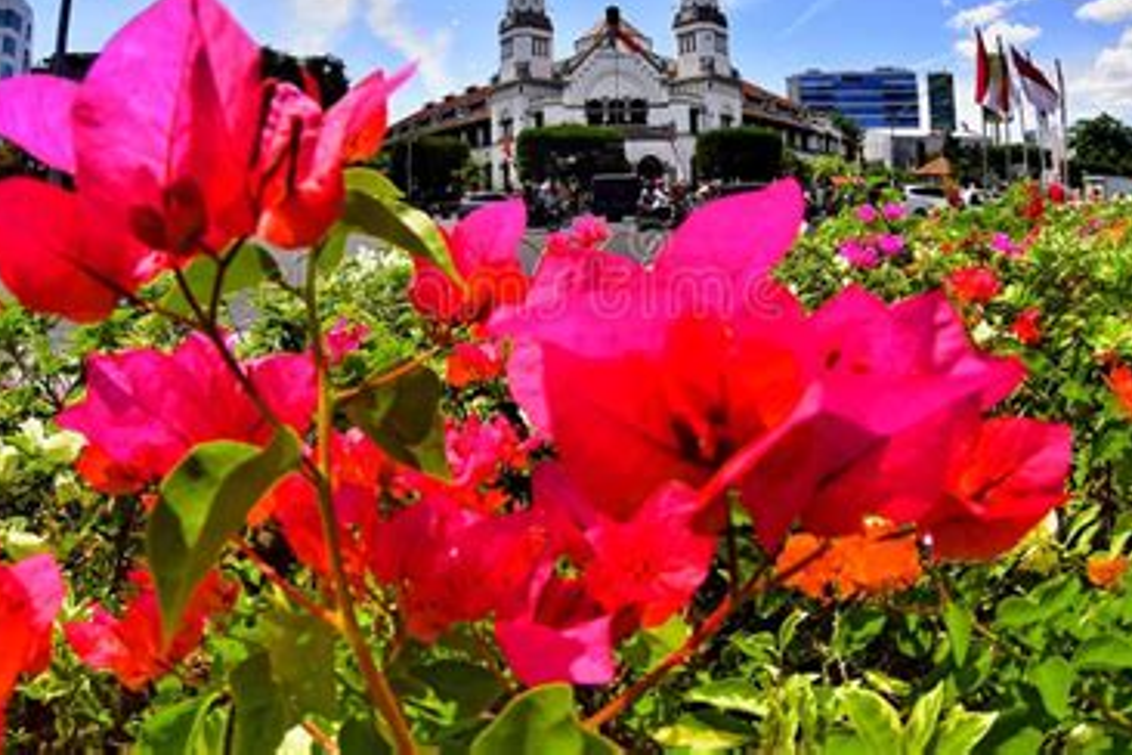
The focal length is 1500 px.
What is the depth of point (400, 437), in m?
0.384
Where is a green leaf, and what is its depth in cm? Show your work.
Pixel: (208, 512)
Edge pixels: (159, 608), (276, 434)
Size in pixels = √((276 - 159)² + (608 - 434)²) = 210 px
True size ≈ 4.4 cm
Depth = focal length · true size / size in pixels = 1500 · 4.4 / 210 = 31.4 cm
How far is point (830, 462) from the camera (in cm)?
30.9
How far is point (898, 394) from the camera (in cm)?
30.2
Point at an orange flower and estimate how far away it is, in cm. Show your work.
Pixel: (852, 561)
Edge pixels: (780, 567), (920, 558)
Size in pixels = √((920 - 780)² + (567 - 558)²) = 140 px
True size ≈ 4.1 cm
Depth = focal length · true size / size in pixels = 1500 · 4.1 / 140 = 43.9 cm
